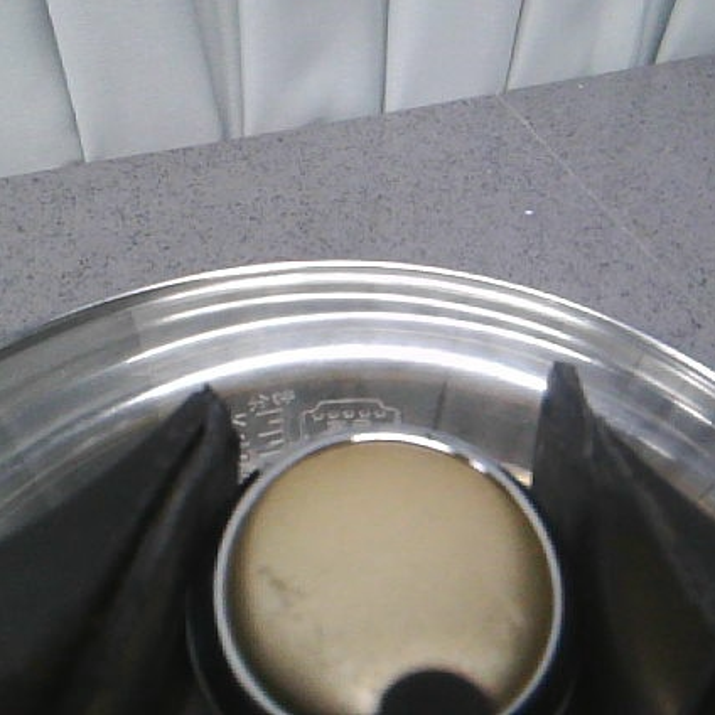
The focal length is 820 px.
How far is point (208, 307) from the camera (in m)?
0.191
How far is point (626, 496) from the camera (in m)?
0.091
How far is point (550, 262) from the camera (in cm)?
44.8
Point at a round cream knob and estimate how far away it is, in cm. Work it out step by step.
Location: (388, 582)
Endpoints: (215, 573), (562, 573)
Apparent span = 562 − 215 = 347 px
Actual span ≈ 3.9 cm
Distance from the camera = focal length × actual span / apparent span = 820 × 3.9 / 347 = 9.2 cm
